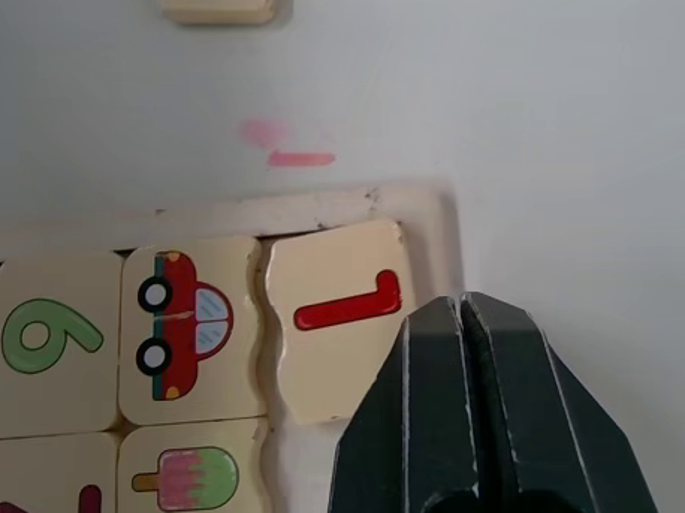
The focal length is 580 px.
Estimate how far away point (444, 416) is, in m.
0.07
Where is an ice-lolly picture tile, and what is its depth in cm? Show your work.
Pixel: (50, 382)
Endpoints: (48, 434), (52, 257)
Span in pixels = sqrt((52 - 48)^2 + (434 - 257)^2) = 177 px
True span: about 3.5 cm
Depth = focal length * true span / span in pixels = 580 * 3.5 / 177 = 11.5 cm
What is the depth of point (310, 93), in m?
0.13
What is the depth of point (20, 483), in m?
0.11
